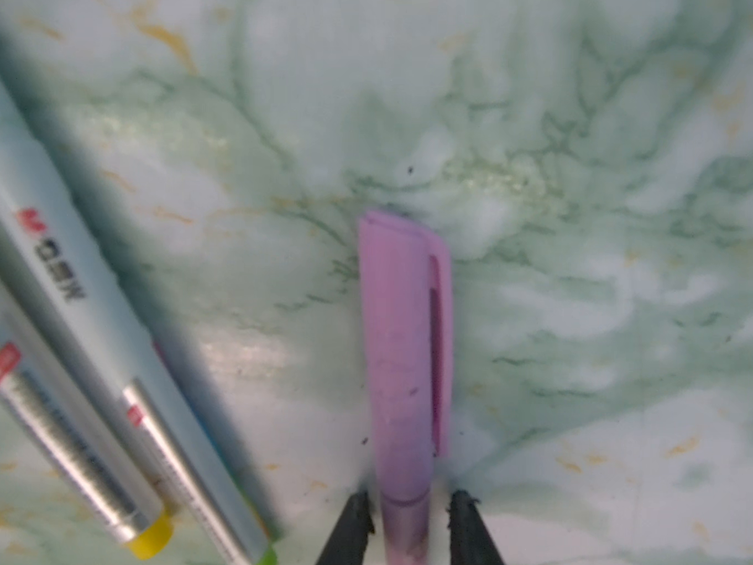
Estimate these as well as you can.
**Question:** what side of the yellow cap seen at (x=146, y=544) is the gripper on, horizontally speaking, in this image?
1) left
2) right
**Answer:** 2

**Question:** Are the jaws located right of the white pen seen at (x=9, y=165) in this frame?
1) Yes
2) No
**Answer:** 1

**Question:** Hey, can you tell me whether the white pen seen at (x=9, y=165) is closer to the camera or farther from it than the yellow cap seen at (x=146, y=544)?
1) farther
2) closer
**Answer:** 2

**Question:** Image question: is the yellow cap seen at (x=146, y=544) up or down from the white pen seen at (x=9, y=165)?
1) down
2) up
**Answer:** 1

